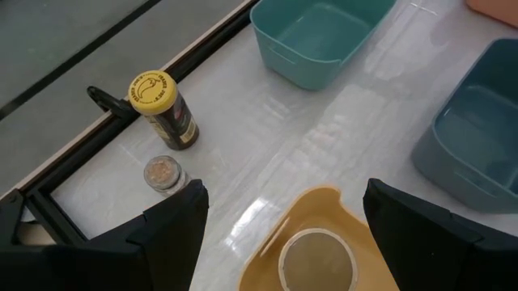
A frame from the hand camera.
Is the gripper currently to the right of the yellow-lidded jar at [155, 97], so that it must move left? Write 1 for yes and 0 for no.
1

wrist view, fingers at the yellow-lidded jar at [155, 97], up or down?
Judging by the wrist camera, the tool tip reaches alignment with the yellow-lidded jar at [155, 97] by moving up.

